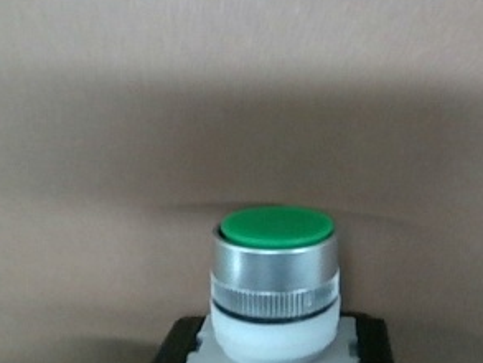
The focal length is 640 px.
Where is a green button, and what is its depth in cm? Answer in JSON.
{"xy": [262, 226], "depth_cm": 13.8}
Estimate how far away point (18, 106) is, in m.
0.146
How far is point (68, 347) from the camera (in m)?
0.154
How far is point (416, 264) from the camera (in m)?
0.155
